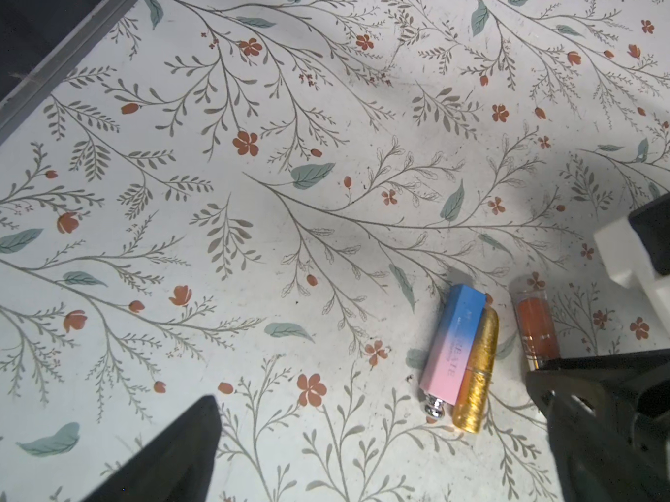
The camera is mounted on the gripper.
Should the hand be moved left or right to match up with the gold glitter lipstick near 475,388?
right
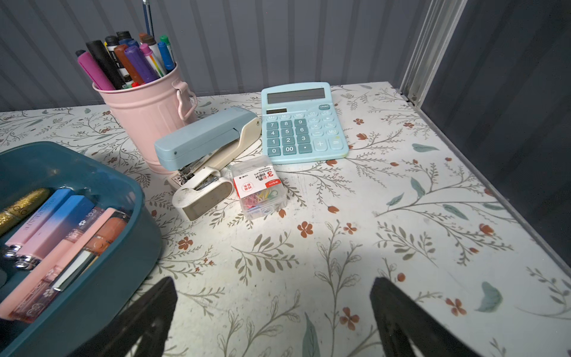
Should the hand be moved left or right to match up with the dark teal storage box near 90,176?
left
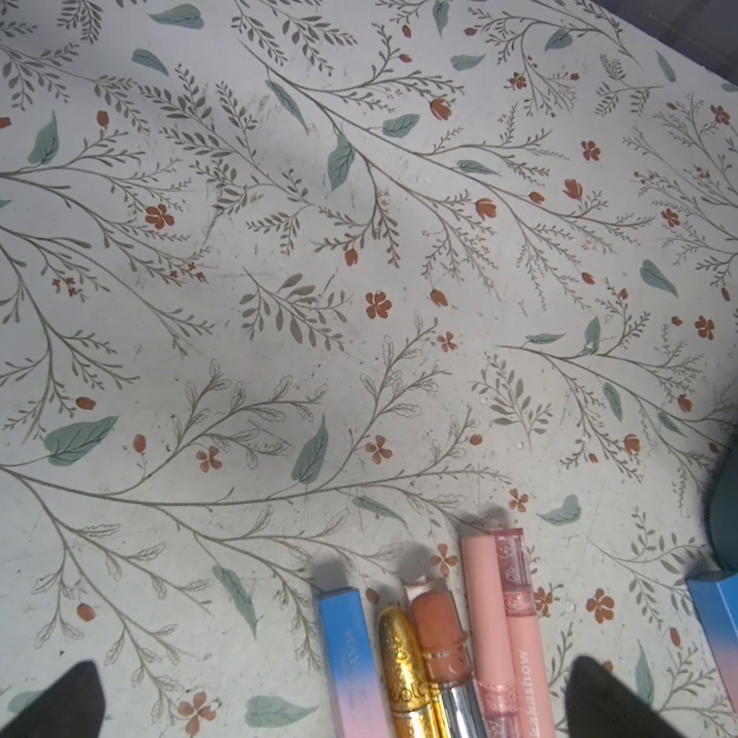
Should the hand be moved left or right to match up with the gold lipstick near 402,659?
right
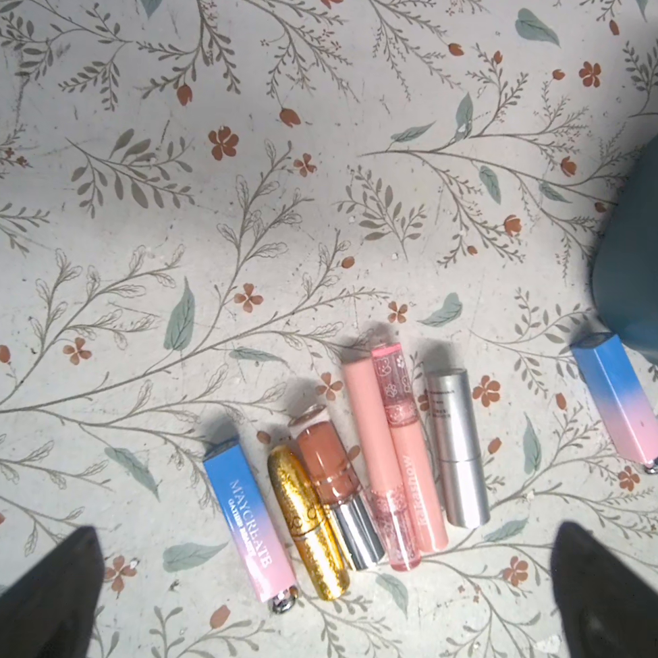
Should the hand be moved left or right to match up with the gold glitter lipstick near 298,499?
left
